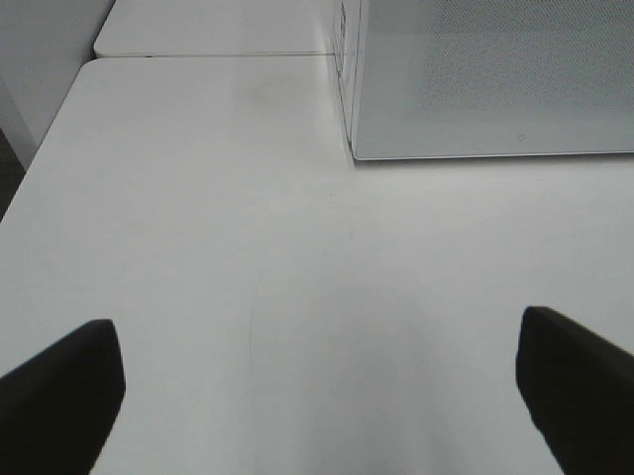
the microwave near [496, 80] range from camera (mm) ... 471
Gripper-view vertical move to the microwave near [496, 80] ... up
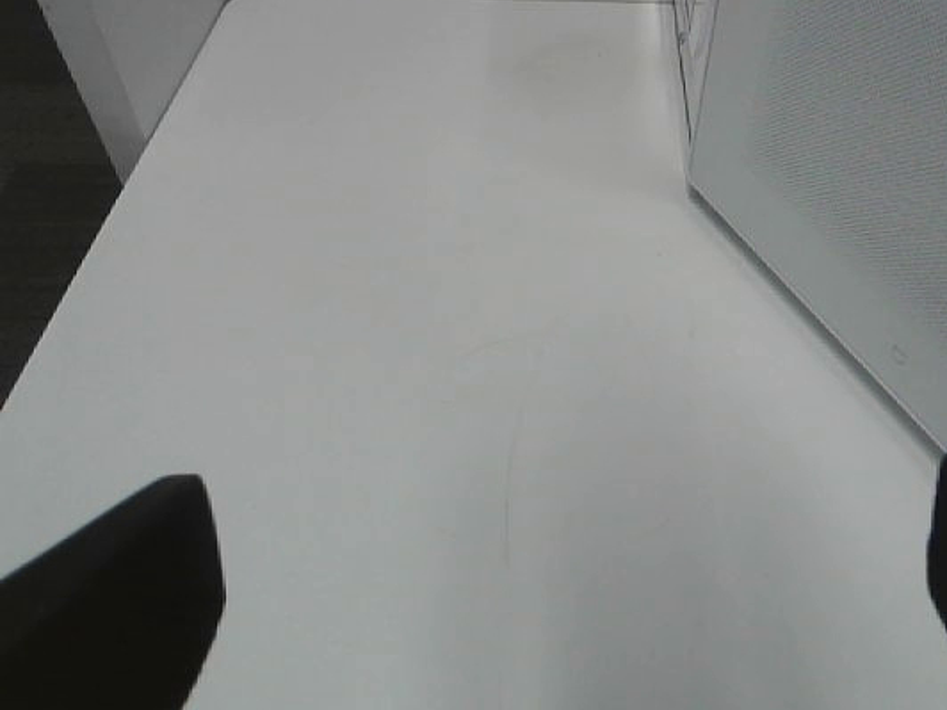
the microwave near [928, 166] range from camera (mm) ... 361
